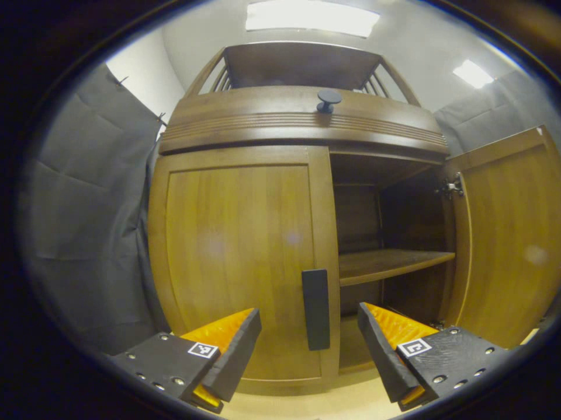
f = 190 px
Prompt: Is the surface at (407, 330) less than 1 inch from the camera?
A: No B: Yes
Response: A

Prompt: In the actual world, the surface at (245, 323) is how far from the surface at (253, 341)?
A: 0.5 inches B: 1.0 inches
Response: B

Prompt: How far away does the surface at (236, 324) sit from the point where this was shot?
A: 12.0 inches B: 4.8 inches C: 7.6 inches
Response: B

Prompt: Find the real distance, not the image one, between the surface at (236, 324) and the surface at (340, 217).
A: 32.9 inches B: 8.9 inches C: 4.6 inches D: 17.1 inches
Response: D

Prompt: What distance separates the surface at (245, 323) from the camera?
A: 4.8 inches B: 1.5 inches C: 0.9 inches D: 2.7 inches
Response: A

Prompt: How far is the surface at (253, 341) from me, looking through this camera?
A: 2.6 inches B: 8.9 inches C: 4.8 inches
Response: C

